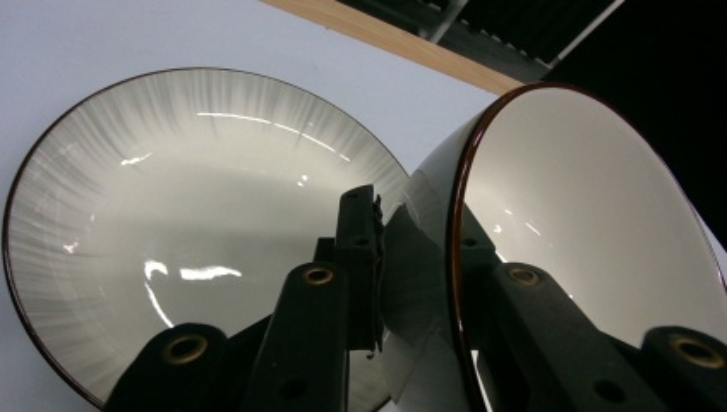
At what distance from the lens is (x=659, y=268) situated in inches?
6.35

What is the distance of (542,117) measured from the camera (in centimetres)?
13.5

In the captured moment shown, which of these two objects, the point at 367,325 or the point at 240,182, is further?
the point at 240,182

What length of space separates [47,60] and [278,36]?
0.151 metres

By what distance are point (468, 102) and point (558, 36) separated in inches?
92.99

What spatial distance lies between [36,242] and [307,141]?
138 mm

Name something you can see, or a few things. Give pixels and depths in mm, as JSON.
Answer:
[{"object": "bowl", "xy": [566, 241], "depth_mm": 175}]

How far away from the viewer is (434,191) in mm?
87

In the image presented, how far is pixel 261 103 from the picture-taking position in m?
0.214

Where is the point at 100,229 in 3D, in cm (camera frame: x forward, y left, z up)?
(15.0, 10.7, -0.9)

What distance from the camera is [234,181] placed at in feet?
0.647

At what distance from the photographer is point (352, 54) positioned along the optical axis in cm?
32.8

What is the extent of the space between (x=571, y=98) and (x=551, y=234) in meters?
0.073

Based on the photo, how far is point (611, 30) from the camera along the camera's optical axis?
123.5cm

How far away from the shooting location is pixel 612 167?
160 millimetres

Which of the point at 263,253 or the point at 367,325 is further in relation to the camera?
the point at 263,253

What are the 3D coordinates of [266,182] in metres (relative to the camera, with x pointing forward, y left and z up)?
(0.206, 0.054, 0.013)

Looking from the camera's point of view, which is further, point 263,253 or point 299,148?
point 299,148
